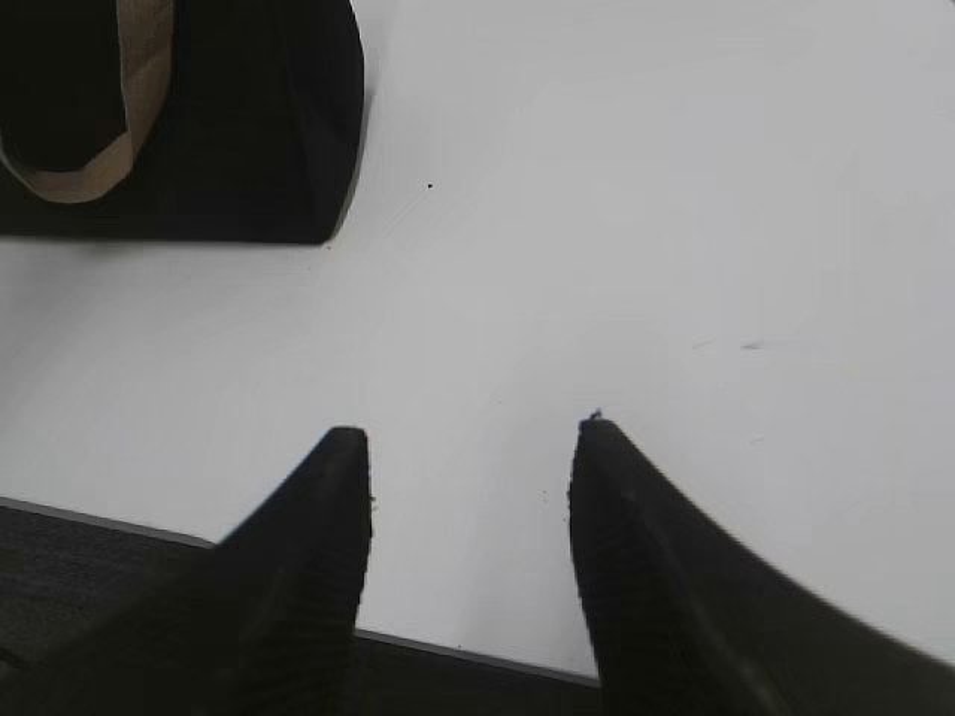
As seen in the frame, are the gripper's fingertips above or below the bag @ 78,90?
Below.
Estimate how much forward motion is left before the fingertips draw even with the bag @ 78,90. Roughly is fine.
About 30 cm.
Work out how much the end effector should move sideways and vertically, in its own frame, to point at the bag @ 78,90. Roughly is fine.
20 cm to the left; 3 cm up.
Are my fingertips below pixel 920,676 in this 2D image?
No.
